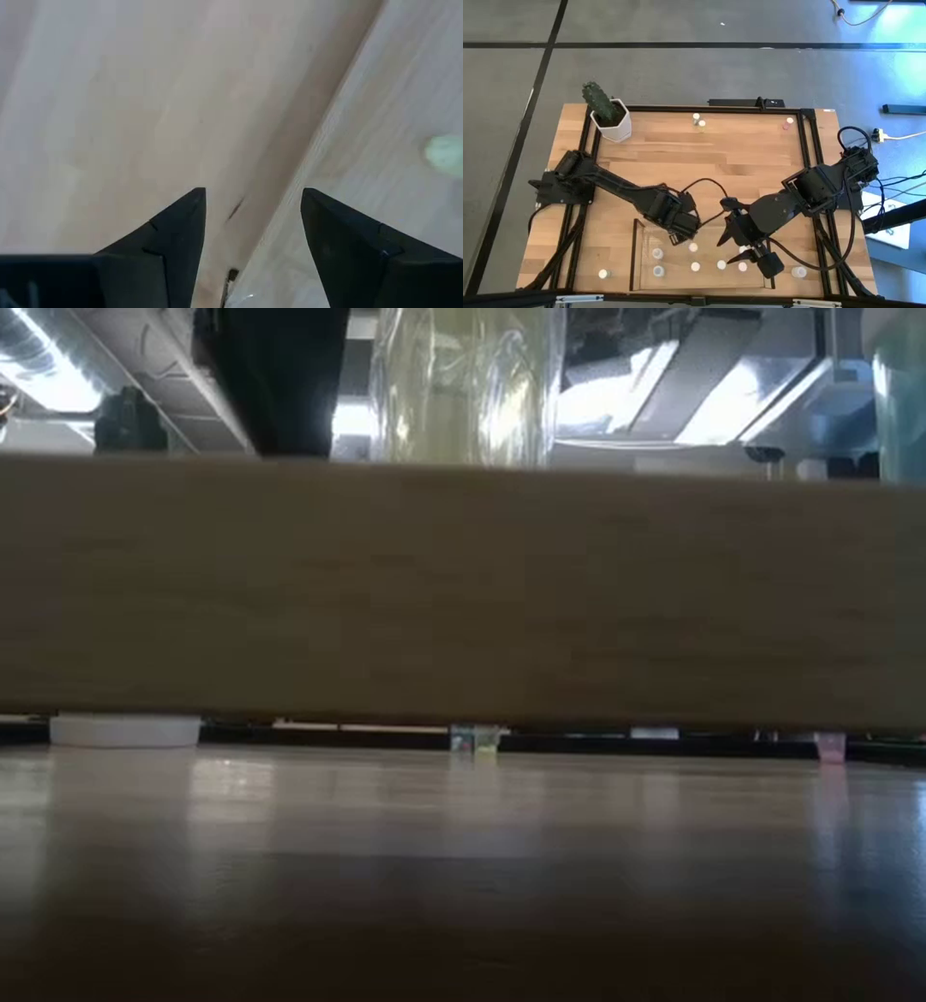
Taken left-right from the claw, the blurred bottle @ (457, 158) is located 14 centimetres to the right.
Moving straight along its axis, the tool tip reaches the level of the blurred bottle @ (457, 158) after 7 centimetres.
